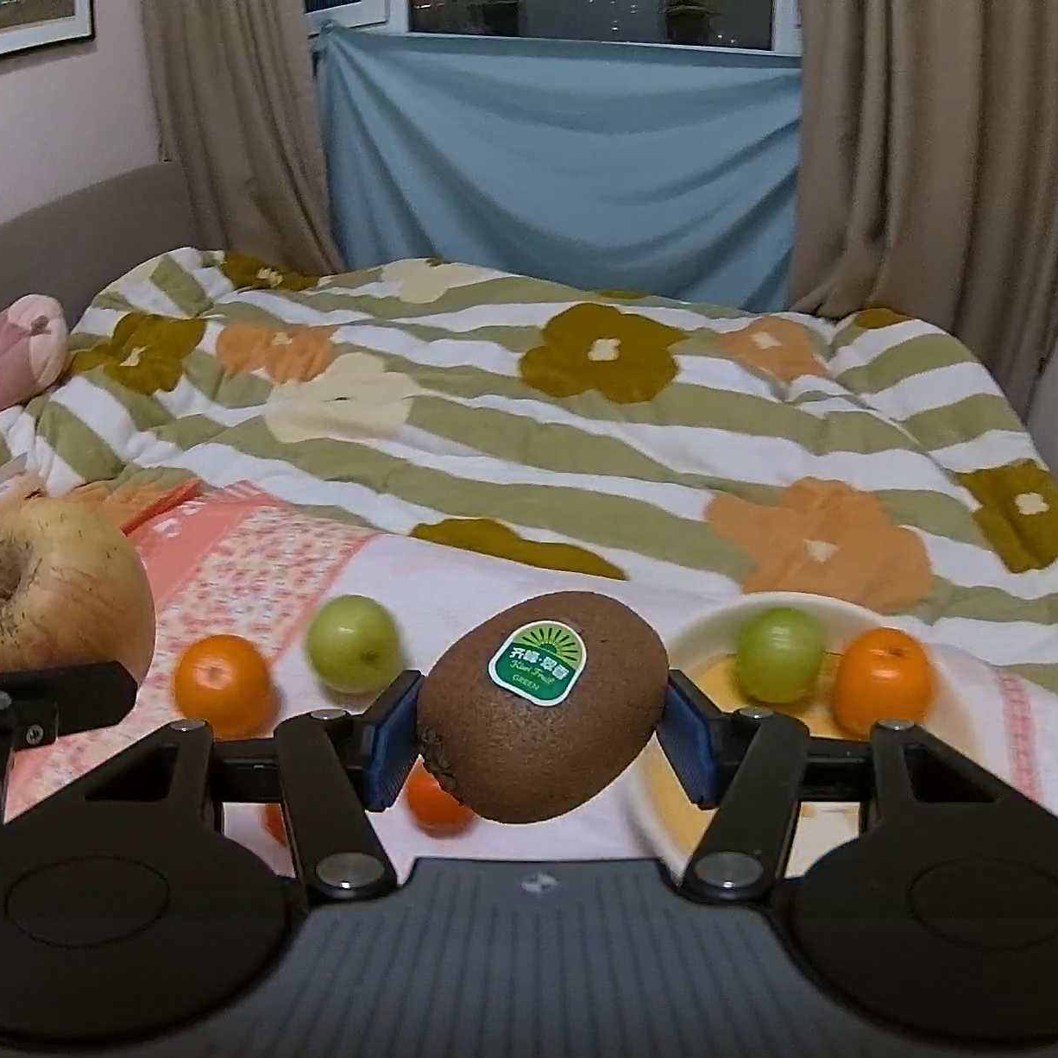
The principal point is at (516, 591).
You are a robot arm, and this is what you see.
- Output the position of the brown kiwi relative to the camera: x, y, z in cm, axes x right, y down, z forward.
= (-0.4, 4.2, 11.5)
